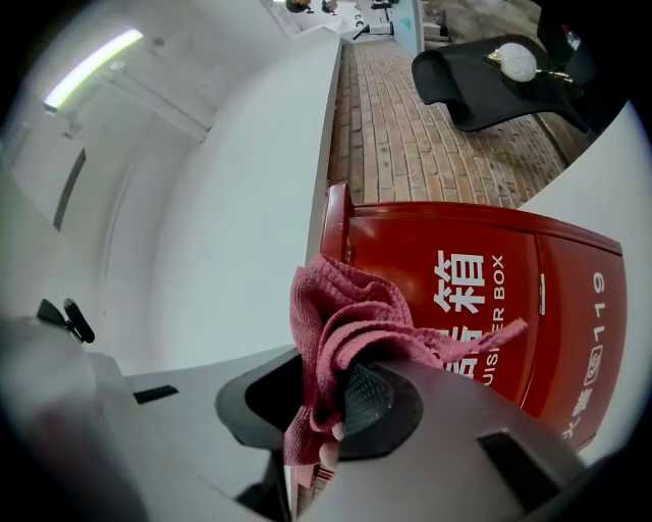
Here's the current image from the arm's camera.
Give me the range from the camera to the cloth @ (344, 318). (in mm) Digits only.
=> 95
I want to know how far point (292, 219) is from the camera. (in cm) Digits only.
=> 46.1
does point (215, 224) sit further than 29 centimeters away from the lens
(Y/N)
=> Y
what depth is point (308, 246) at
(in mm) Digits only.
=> 439
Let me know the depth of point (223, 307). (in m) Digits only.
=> 0.523
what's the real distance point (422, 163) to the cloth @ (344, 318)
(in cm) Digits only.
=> 66.6
